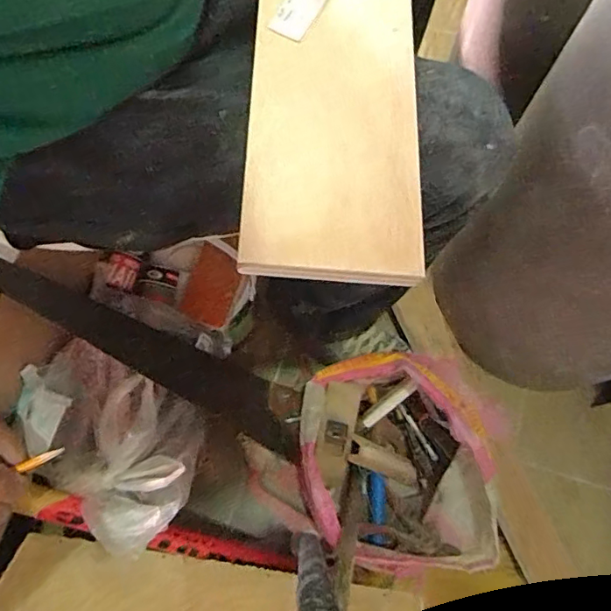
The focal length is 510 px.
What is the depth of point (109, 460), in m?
0.53
